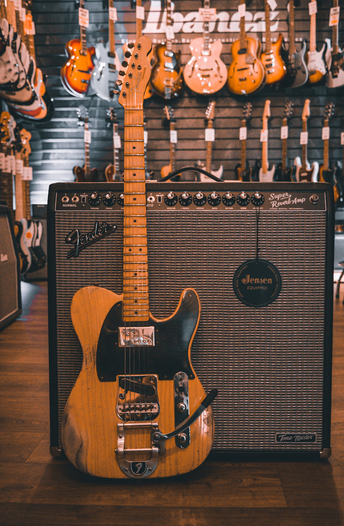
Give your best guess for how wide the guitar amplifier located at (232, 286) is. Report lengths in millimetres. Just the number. 756
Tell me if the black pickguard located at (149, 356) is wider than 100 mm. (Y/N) Y.
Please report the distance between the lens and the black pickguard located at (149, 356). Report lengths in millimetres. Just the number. 1140
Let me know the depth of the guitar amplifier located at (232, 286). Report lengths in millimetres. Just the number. 1199
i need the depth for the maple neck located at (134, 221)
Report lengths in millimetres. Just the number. 1165
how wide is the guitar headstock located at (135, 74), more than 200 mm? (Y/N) N.
